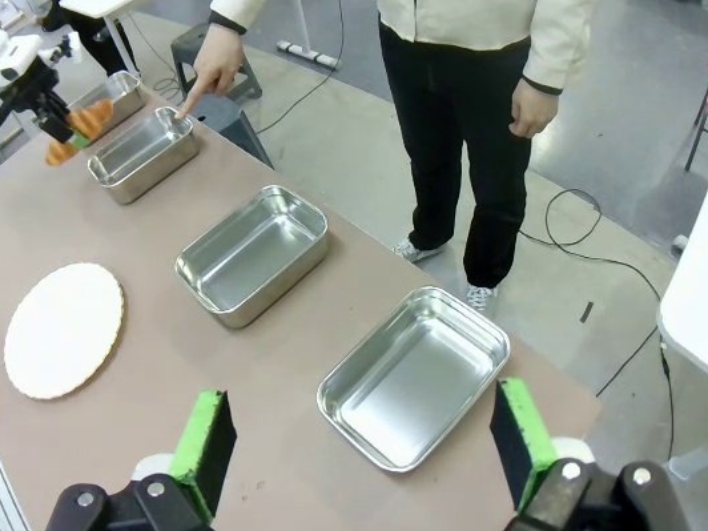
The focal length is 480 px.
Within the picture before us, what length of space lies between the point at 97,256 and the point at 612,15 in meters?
3.341

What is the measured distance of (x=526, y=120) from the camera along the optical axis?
735 millimetres

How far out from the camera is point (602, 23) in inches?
100.27

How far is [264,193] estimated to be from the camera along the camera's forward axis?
0.634 m

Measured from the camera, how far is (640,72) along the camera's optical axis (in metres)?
2.209

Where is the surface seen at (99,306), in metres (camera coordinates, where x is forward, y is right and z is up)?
(0.614, -0.360, -0.059)

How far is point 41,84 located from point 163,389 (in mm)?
479

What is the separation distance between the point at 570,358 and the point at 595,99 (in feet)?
4.715

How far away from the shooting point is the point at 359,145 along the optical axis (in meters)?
2.105

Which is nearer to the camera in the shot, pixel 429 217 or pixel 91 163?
pixel 91 163

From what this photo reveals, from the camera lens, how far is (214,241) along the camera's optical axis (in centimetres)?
61.9

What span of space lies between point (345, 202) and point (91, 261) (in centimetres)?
131.2

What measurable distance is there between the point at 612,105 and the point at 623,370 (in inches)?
55.34

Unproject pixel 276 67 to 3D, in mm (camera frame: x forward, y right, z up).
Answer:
(2604, -445, 1150)

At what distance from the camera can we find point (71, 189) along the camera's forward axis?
796 mm

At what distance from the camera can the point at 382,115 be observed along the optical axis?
2.212 m

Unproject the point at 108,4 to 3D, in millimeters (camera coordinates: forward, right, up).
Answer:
(1156, -727, 783)

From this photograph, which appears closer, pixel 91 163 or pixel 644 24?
pixel 91 163

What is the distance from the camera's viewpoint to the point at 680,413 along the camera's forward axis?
1.197 meters

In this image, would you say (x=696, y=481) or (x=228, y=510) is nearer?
(x=228, y=510)

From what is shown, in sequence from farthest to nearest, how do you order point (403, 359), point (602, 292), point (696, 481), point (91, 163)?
point (602, 292) → point (696, 481) → point (91, 163) → point (403, 359)

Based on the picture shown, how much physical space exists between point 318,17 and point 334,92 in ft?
3.027

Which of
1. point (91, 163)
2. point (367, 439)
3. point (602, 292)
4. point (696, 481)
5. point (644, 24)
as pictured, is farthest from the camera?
point (644, 24)
